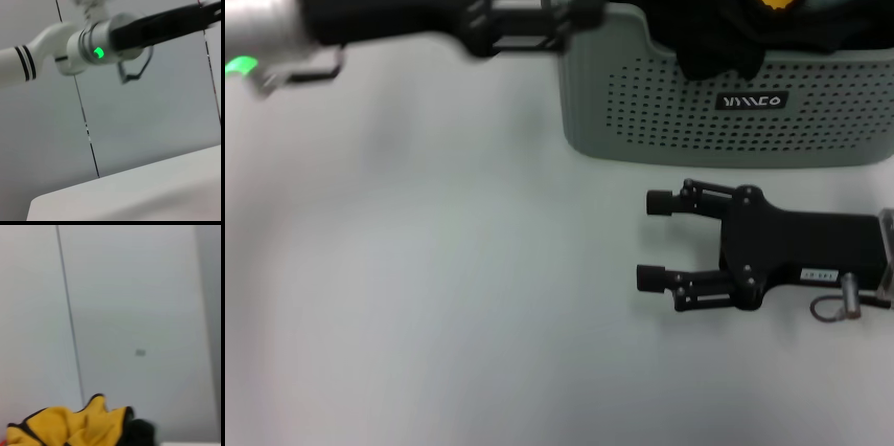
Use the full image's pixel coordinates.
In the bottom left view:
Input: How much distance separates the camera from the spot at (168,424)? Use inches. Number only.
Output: 32.9
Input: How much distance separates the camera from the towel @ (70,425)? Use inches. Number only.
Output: 18.5
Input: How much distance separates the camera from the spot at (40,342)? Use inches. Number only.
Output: 26.3
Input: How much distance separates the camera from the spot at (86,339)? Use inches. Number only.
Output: 32.7
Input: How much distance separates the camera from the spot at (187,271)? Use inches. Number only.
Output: 31.2
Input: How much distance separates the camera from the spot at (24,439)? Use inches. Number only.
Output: 17.0
